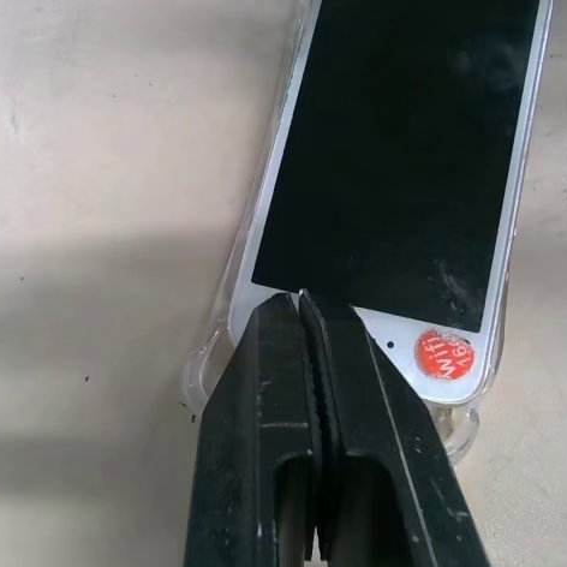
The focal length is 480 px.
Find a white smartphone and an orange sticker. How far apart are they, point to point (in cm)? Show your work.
White smartphone: pixel (399, 181), depth: about 10.3 cm
Orange sticker: pixel (447, 354), depth: about 9.5 cm
Difference in the image plane: about 3.7 cm
Depth difference = 10.3 - 9.5 = 0.8 cm
Distance = sqrt(difference in the image plane^2 + depth difference^2) = sqrt(3.7^2 + 0.8^2) = 3.8 cm
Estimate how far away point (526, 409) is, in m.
0.10
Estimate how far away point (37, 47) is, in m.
0.13
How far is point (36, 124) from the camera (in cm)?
12.7
